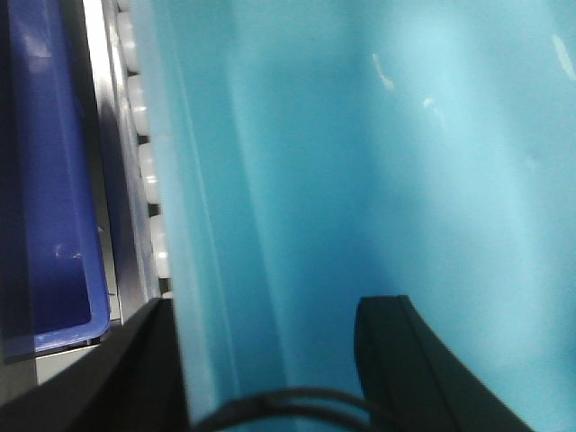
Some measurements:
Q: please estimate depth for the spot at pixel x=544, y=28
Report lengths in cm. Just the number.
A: 21.6
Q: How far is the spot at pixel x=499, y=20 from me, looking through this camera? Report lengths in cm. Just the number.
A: 21.8
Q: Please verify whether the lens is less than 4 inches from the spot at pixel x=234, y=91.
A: No
